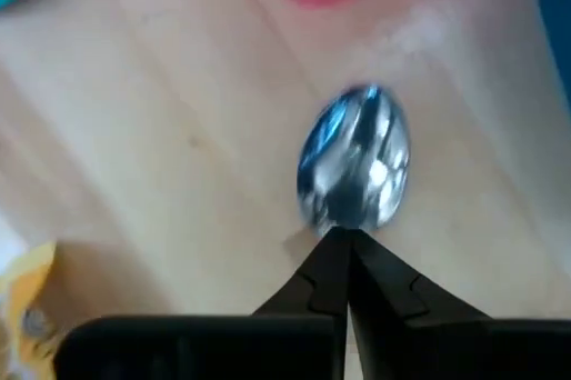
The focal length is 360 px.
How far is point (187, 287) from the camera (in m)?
0.146
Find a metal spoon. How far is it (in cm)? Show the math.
Pixel: (357, 157)
Endpoints: (299, 160), (408, 160)
Apparent size = 408 - 299 = 109 px
True size ≈ 3.9 cm
Depth = focal length × true size / apparent size = 360 × 3.9 / 109 = 12.9 cm
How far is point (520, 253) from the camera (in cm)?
13.9
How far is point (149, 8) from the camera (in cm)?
13.1
